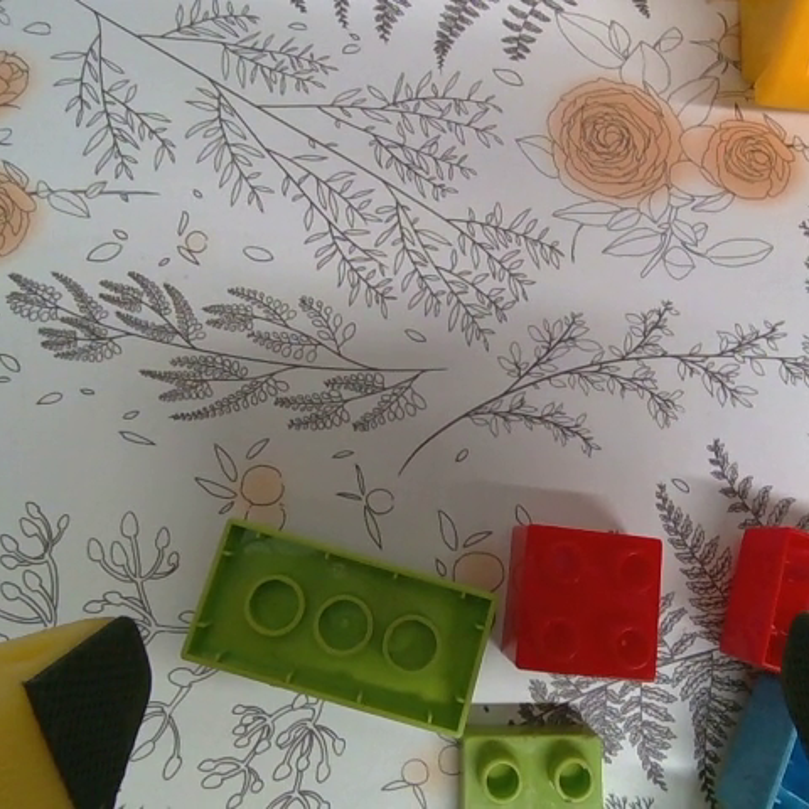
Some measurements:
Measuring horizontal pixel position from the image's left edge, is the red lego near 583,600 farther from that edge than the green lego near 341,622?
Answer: Yes
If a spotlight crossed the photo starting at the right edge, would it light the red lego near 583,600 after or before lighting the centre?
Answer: Before
